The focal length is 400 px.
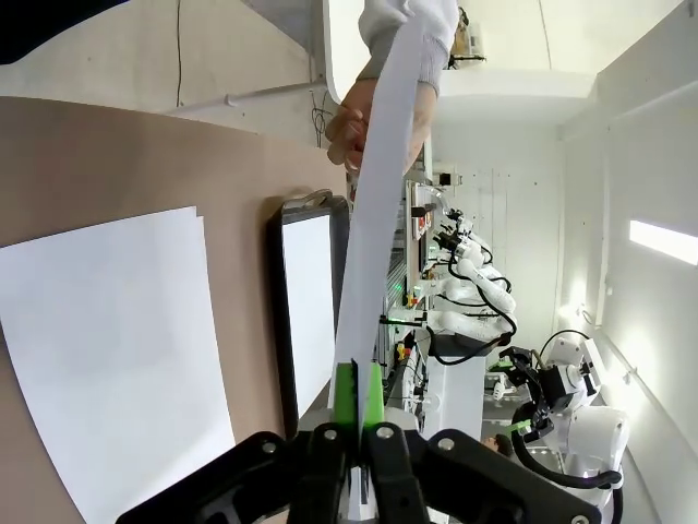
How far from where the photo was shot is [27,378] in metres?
0.176

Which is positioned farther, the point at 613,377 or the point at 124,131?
the point at 613,377

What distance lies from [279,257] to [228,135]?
157 millimetres

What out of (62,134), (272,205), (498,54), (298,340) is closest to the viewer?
(62,134)

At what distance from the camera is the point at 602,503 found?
1.849ft

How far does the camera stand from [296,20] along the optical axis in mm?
2318

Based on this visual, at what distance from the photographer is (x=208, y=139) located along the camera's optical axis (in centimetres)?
36.1

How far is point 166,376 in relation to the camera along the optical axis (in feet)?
1.006

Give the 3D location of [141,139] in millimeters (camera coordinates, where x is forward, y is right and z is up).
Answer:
(272, -163, 100)

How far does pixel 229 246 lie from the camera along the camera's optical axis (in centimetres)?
40.4

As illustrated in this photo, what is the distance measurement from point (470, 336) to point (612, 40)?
13.074 ft

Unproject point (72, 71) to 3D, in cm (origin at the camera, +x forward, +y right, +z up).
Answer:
(92.5, -87.2, 61.6)

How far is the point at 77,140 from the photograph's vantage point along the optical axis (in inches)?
8.34

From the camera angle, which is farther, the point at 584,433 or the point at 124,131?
the point at 584,433

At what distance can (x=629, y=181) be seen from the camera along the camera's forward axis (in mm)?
2776

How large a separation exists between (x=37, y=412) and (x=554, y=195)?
5.566 metres

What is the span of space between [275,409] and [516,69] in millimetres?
4275

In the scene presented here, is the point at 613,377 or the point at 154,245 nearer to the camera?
the point at 154,245

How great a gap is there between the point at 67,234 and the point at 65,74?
1.140 meters

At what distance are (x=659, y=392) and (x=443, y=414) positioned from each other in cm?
175.7

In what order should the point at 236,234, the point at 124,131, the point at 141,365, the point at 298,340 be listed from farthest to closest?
the point at 298,340, the point at 236,234, the point at 141,365, the point at 124,131

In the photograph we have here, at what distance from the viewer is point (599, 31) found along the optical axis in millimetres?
3333

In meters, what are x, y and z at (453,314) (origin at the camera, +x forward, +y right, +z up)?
(2.329, 0.647, -0.302)
